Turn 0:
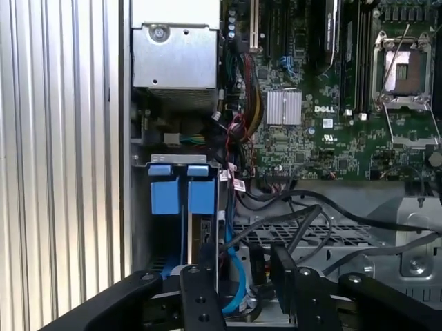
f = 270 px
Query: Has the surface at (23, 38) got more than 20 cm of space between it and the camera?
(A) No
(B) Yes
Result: B
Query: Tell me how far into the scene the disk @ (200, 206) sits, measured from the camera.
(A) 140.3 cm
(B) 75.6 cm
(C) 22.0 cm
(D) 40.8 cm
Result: C
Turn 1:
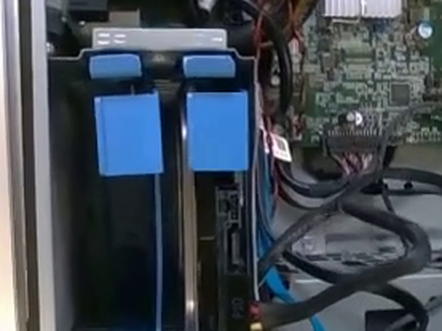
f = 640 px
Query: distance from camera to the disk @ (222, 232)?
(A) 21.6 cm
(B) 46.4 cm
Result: A
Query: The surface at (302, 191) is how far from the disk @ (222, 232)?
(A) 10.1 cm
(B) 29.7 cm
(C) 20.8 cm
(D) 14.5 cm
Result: D
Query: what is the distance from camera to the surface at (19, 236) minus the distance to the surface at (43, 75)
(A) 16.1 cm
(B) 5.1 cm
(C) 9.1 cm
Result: A
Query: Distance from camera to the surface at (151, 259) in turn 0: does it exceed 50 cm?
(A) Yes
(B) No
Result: B
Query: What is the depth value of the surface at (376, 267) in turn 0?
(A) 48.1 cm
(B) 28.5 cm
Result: B
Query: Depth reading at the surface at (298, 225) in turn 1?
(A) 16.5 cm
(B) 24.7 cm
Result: B
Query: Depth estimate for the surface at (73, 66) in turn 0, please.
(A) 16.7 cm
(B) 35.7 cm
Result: B
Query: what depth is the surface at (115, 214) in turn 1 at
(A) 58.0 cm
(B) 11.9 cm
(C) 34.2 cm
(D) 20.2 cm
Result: C
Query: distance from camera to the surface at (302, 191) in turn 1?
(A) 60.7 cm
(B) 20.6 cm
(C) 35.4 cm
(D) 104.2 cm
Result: C
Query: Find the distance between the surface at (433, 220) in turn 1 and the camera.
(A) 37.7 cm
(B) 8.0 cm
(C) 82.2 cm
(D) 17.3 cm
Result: A
